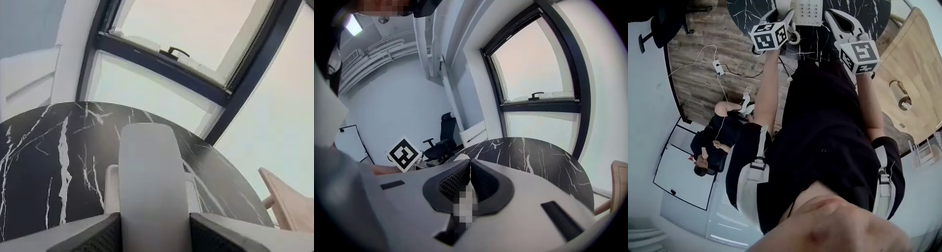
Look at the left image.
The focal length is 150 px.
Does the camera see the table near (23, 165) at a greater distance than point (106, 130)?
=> no
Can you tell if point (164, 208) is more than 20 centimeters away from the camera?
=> no
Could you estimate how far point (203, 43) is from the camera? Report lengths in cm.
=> 79.0 centimeters
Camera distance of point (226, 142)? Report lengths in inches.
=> 38.8 inches
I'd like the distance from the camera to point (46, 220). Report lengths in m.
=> 0.159 meters
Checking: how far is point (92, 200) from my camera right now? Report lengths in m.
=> 0.221 meters
